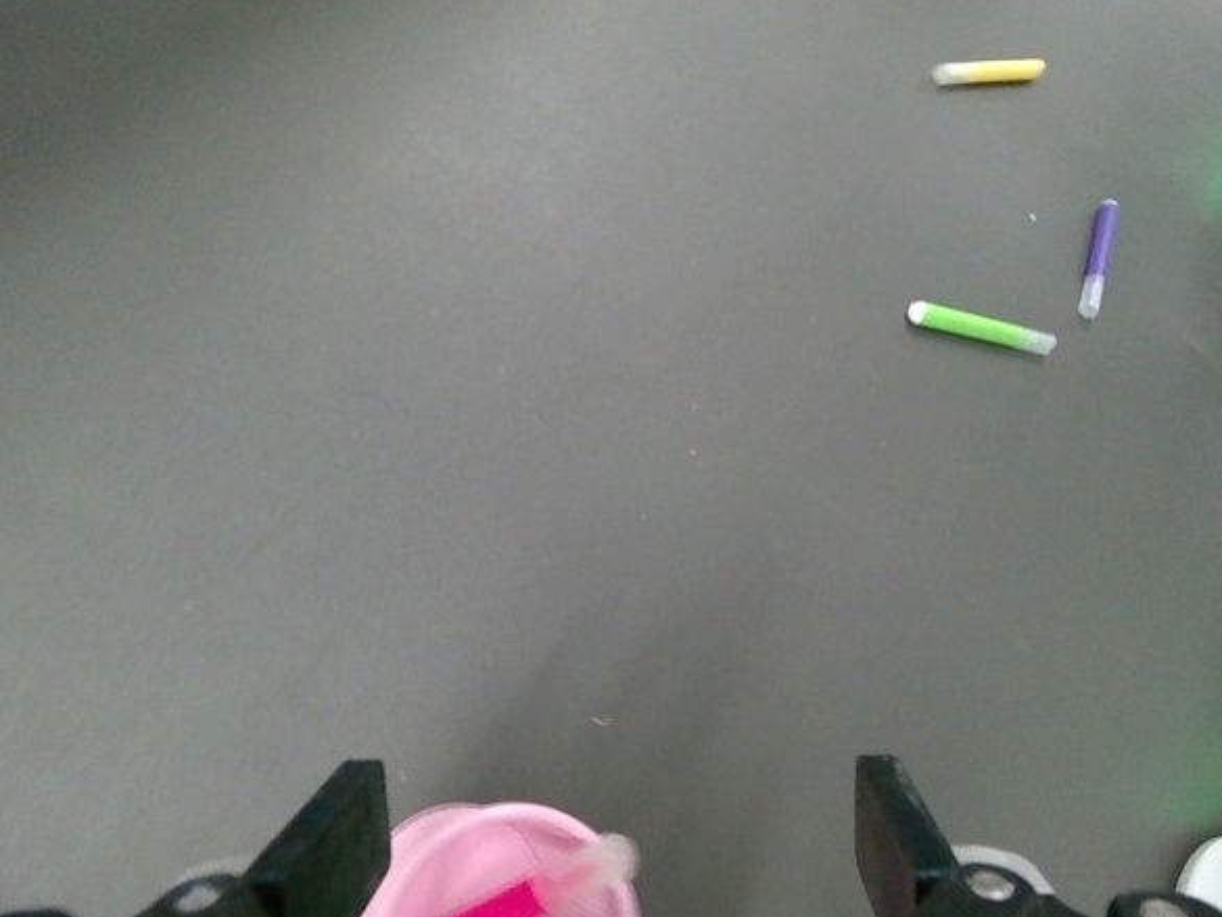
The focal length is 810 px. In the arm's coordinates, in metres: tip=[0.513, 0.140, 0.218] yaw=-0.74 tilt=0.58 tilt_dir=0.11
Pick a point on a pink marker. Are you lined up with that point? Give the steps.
Pink marker: pixel (606, 861)
Going straight down, the gripper lands at: (456, 799)
Error right in the picture ≈ 0.040 m
Error up in the picture ≈ -0.020 m
Picture right, in the arm's axes = (cos(yaw), sin(yaw)) = (cos(-0.74), sin(-0.74)) = (0.738, -0.674)
Picture up, in the arm's axes = (-sin(yaw), cos(yaw)) = (0.674, 0.738)
Move = error right × picture right + error up × picture up = 0.040 × (0.738, -0.674) + (-0.020) × (0.674, 0.738) = (0.016, -0.042) m
New position = tip + move = (0.513, 0.140) + (0.016, -0.042) = (0.529, 0.098) m
Length of the move = √(0.016² + (-0.042)²) = 0.045 m
Lined up (within 0.02 m)? 0.045 ≥ 0.02, so no
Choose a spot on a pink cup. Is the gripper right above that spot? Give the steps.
Pink cup: pixel (456, 851)
Going straight down, the gripper lands at: (456, 799)
Error right in the picture ≈ -0.003 m
Error up in the picture ≈ -0.019 m
Picture right, in the arm's axes = (cos(yaw), sin(yaw)) = (cos(-0.74), sin(-0.74)) = (0.738, -0.674)
Picture up, in the arm's axes = (-sin(yaw), cos(yaw)) = (0.674, 0.738)
Move = error right × picture right + error up × picture up = -0.003 × (0.738, -0.674) + (-0.019) × (0.674, 0.738) = (-0.015, -0.012) m
New position = tip + move = (0.513, 0.140) + (-0.015, -0.012) = (0.498, 0.128) m
Length of the move = √((-0.015)² + (-0.012)²) = 0.019 m
Lined up (within 0.02 m)? 0.019 < 0.02, so yes
